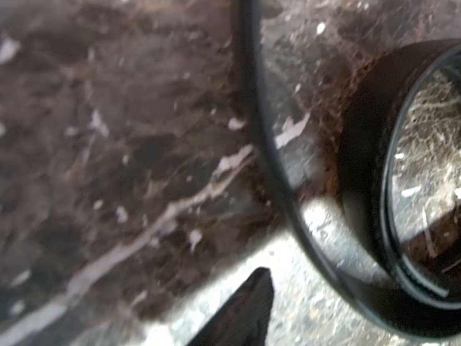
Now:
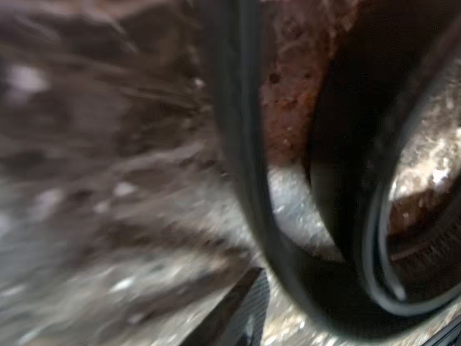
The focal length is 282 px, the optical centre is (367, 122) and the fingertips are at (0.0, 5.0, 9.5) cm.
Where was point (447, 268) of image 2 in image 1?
out of view
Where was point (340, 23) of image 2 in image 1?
[335, 130]
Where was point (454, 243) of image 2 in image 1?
out of view
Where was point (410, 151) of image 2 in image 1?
[425, 184]
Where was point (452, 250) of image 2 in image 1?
out of view
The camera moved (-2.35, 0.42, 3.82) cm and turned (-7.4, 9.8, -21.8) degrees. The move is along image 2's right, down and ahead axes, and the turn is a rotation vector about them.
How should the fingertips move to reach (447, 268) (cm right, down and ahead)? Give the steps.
In image 1: out of view, so can't triangulate
Depth by eye: about 13.2 cm
Right of the camera: about 3.8 cm
Down from the camera: about 6.4 cm
Offset = (right, down, depth) - fingertips = (3.8, 6.4, 13.2) - (0.0, 5.0, 9.5) = (3.8, 1.4, 3.7) cm
Would closing now pinch that exact spot? no
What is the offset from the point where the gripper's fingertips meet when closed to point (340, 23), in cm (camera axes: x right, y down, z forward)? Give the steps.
In image 1: (335, 130)
Lens distortion: small, but non-square pixels can throw off triangulation
Depth by eye: about 7.7 cm
Right of the camera: about -0.7 cm
Down from the camera: about -2.5 cm
Offset = (right, down, depth) - fingertips = (-0.7, -2.5, 7.7) - (0.0, 5.0, 9.5) = (-0.7, -7.5, -1.8) cm
Would closing now pinch that exact spot? no
